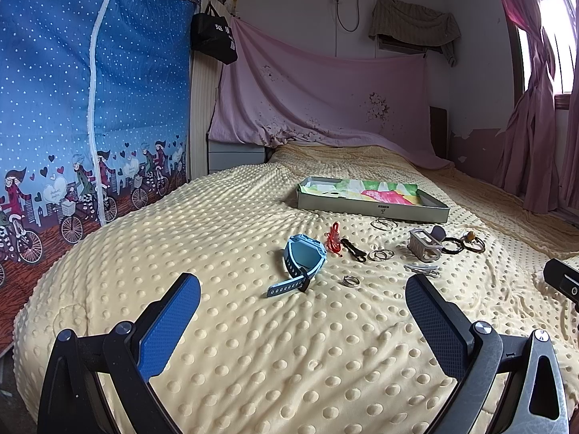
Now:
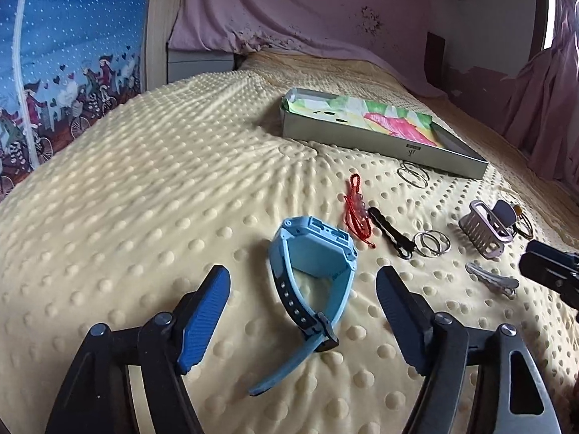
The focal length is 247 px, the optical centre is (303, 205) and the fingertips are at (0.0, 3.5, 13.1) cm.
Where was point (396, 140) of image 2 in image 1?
[373, 204]
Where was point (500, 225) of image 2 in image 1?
[433, 240]
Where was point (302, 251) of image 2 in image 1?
[298, 249]
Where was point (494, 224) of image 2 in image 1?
[427, 240]
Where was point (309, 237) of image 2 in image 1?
[300, 241]
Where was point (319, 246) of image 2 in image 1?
[305, 246]
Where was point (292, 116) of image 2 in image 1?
[303, 194]
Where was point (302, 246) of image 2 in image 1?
[297, 246]
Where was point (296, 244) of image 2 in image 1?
[294, 245]
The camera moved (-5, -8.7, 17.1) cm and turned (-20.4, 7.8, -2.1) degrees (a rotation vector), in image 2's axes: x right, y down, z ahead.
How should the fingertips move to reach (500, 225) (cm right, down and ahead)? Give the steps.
Match in image 1: (433, 240)
Lens distortion: too large to triangulate
Depth ≈ 19.7 cm
Right of the camera ≈ 20.7 cm
Down from the camera ≈ 2.1 cm
From the fingertips = (right, down, depth) - fingertips = (20.7, 2.1, 19.7) - (0.0, 3.5, 13.1) = (20.7, -1.4, 6.6) cm
Between the fingers? no
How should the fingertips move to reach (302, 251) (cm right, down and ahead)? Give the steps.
Match in image 1: (298, 249)
Lens distortion: small
Without the rotation = (298, 249) rotated by (20.4, -7.8, 2.1) degrees = (264, 159)
Parallax in y = 159 - 251 = -92 px
Pixels from centre = 159 - 205 = -46 px
Depth = (focal length × move down - pixels from centre × move ahead) / parallax = (247 × (-8.7) - (-46) × 17.1) / (-92) = (-2148.9 - (-786.6)) / (-92) = -1362.3 / (-92) = 14.8 cm
Right of the camera = (x - centre x) × depth / focal length = (302 - 303) × 14.8 / 247 = -0.1 cm
Down from the camera = (y - centre y) × depth / focal length = (251 - 205) × 14.8 / 247 = 2.8 cm
From the fingertips = (right, down, depth) - fingertips = (-0.1, 2.8, 14.8) - (0.0, 3.5, 13.1) = (-0.1, -0.7, 1.7) cm
Between the fingers? no
